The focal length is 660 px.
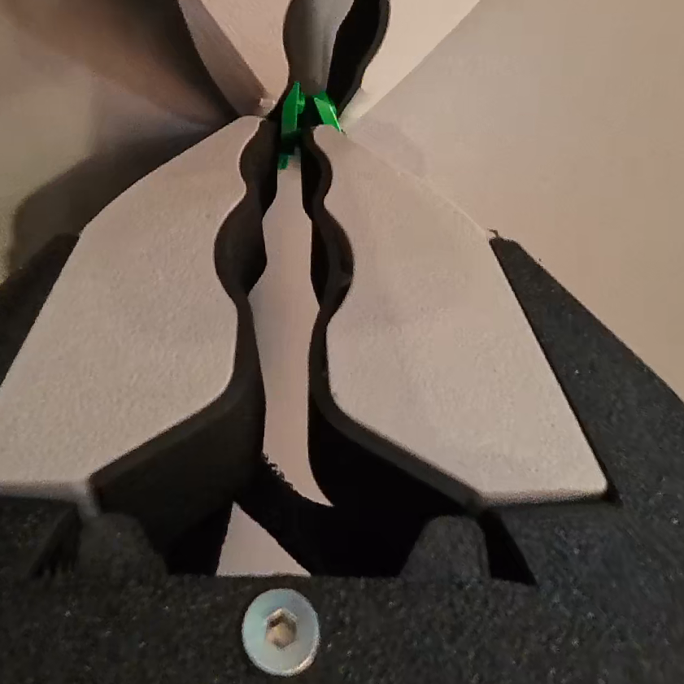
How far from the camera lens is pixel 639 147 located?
0.651 feet

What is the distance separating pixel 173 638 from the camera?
5.5cm

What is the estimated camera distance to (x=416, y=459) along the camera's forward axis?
0.072 meters

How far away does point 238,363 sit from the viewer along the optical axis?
7.8 cm

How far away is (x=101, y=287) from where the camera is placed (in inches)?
3.33

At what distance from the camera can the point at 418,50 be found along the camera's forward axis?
12.1cm
